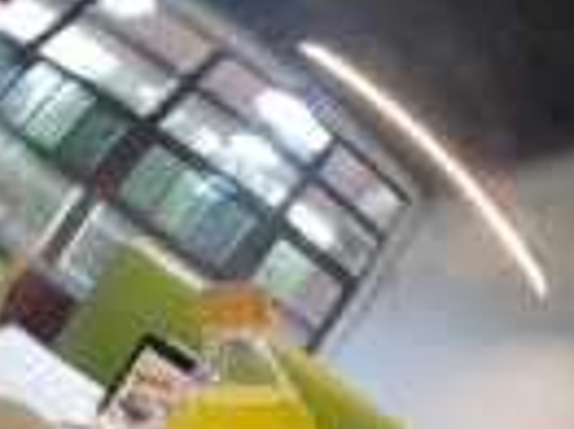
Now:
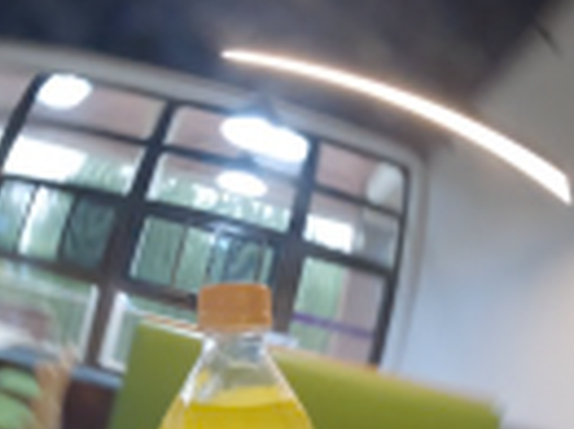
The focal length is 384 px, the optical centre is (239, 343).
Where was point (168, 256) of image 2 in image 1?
[155, 185]
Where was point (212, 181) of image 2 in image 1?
[227, 137]
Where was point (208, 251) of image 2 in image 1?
[195, 197]
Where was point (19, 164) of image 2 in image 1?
[57, 50]
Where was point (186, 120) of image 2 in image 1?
[228, 72]
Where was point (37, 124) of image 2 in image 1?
[90, 21]
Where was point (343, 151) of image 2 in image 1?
[356, 159]
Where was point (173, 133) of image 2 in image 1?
[210, 78]
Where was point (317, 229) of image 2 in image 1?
[301, 217]
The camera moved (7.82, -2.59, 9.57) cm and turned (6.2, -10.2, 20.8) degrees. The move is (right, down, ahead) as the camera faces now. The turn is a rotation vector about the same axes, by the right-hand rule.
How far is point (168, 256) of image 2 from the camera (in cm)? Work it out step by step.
In image 1: (155, 185)
Lens distortion: too large to triangulate
Estimated depth ~ 290.9 cm
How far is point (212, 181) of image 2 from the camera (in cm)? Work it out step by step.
In image 1: (227, 137)
Lens distortion: too large to triangulate
Estimated depth ~ 291.8 cm
